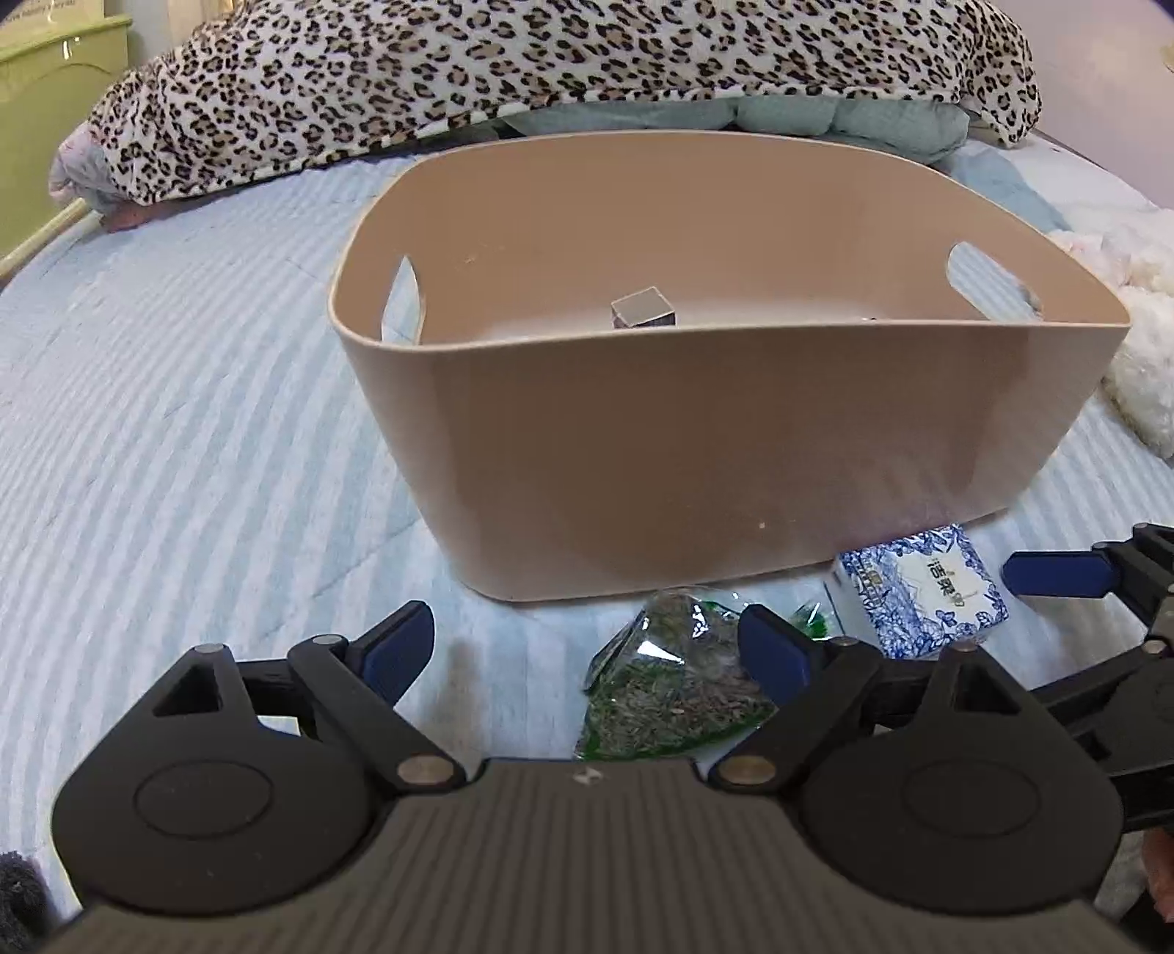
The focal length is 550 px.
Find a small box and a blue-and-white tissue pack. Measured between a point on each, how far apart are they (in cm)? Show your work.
Small box: pixel (644, 309), depth: about 23.3 cm
Blue-and-white tissue pack: pixel (925, 588), depth: about 16.5 cm
Gap in the image plane: about 14.7 cm
Depth gap = 23.3 - 16.5 = 6.8 cm
Total distance = sqrt(gap in the image plane^2 + depth gap^2) = sqrt(14.7^2 + 6.8^2) = 16.2 cm
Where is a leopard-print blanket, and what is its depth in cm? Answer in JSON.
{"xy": [514, 81], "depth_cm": 50.7}
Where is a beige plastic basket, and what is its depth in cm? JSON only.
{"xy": [734, 456], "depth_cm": 13.1}
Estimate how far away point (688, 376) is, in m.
0.11
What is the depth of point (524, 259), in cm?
27.7
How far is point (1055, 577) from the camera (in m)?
0.16
